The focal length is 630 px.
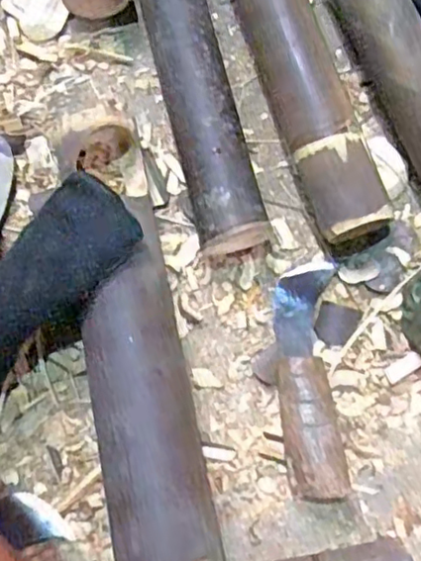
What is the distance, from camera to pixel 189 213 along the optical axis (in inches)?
23.83

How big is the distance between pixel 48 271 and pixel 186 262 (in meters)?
0.134

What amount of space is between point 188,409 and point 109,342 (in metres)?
0.079

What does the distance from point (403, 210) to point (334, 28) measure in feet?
0.672

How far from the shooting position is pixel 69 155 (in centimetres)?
58.7

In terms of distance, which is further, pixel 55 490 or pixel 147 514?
pixel 55 490

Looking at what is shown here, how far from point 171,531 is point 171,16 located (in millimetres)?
452

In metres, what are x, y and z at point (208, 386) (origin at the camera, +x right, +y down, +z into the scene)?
(-0.002, 0.093, 0.580)

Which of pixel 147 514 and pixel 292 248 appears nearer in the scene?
pixel 147 514

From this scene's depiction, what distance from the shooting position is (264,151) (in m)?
0.609

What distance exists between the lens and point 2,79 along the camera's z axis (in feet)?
2.052

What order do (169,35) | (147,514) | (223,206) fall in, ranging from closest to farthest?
(147,514) < (223,206) < (169,35)

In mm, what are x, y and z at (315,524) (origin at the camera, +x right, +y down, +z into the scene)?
(88, 203, 559)

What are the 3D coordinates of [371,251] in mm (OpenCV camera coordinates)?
(148, -27, 581)

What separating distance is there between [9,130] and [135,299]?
0.236 m

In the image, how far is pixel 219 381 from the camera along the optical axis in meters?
0.580

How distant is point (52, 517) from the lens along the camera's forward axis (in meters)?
0.564

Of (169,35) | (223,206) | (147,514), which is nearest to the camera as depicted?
(147,514)

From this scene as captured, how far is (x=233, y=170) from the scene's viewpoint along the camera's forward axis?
54.1cm

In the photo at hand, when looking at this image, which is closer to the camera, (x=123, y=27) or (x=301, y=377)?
(x=301, y=377)

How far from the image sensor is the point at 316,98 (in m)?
0.568

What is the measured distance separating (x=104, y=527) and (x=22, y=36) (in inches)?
18.59

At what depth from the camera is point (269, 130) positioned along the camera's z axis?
2.003ft
